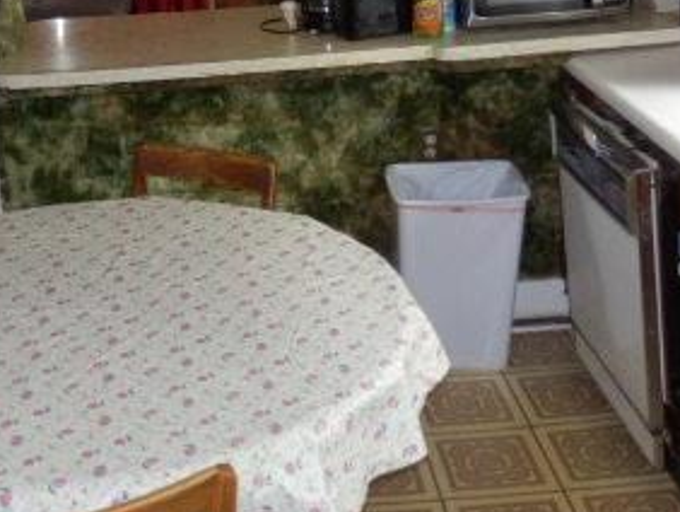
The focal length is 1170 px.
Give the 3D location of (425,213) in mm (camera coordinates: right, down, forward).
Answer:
(234, -118, 3235)

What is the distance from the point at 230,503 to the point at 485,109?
2212mm

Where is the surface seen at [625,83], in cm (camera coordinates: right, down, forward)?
(73, -44, 301)

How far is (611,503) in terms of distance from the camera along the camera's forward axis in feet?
9.41

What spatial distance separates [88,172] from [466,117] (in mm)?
1136

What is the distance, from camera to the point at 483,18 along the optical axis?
3.35 m

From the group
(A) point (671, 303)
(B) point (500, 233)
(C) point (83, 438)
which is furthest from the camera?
(B) point (500, 233)

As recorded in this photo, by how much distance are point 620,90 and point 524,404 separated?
908 millimetres

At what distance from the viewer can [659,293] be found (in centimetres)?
271

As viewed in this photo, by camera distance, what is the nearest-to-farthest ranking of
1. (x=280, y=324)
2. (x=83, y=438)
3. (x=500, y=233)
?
1. (x=83, y=438)
2. (x=280, y=324)
3. (x=500, y=233)

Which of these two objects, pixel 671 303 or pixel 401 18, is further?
pixel 401 18

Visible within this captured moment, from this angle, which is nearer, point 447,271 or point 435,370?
point 435,370

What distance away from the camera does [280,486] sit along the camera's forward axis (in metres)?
1.70

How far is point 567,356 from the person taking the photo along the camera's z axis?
354 cm

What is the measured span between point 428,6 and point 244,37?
0.56 meters

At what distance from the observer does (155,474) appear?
1.64 meters

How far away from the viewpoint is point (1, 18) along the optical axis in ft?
10.9

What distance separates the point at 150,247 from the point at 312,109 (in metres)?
1.17

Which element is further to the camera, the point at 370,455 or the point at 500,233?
the point at 500,233

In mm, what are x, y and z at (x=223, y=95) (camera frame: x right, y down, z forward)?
(-340, -466, 3362)

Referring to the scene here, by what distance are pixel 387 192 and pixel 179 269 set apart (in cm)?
138

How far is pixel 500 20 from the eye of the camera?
335 cm

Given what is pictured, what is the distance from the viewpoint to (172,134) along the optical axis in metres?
3.38
